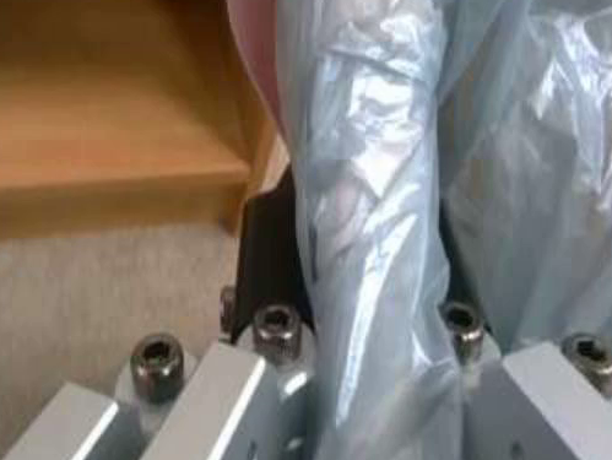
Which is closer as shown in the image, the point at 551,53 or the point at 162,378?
the point at 162,378

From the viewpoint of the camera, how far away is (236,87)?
18.86 inches

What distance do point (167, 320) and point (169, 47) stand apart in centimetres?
16.8

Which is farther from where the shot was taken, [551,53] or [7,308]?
[7,308]

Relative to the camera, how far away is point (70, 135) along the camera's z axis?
1.376 ft

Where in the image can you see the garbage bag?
(548, 48)

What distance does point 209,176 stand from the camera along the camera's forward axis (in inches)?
17.52

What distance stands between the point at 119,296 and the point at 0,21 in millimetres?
185

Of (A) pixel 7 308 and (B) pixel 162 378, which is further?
(A) pixel 7 308

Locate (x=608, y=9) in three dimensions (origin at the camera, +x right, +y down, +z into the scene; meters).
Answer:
(0.081, -0.045, 0.161)

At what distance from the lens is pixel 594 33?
0.162 m

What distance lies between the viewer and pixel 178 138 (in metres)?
0.447

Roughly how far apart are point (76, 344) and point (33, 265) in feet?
0.193

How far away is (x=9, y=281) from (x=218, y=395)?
15.88 inches

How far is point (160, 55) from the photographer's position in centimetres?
47.8

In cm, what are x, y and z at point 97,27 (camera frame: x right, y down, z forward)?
(-17.0, -12.4, 47.1)

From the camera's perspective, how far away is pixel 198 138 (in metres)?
0.453

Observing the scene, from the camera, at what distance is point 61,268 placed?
1.474 feet
